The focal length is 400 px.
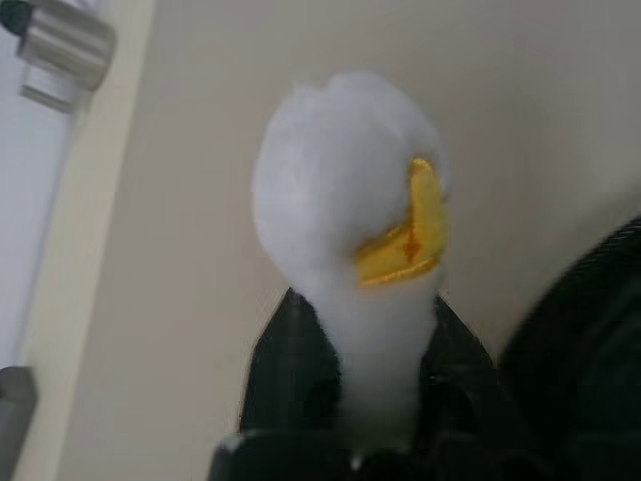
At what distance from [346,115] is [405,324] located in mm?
35

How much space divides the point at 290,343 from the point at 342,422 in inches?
0.82

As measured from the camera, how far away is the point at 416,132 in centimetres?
7.1

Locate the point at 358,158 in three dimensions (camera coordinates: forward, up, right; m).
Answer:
(0.060, 0.013, 0.006)

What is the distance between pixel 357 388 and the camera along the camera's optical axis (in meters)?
0.064

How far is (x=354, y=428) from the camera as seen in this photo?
0.068 meters

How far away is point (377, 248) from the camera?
58 mm

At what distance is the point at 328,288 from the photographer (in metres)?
0.061

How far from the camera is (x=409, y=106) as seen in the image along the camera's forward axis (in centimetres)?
8.2

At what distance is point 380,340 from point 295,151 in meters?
0.032

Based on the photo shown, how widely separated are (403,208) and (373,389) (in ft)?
0.097

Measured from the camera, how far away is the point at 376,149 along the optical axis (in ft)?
0.205

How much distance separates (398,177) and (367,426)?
42mm

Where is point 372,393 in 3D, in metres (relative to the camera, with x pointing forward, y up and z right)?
(0.064, -0.025, 0.008)

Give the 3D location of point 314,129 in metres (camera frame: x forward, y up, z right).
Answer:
(0.063, 0.018, -0.001)

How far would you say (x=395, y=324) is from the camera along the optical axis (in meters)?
0.061

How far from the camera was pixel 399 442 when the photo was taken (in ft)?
0.215
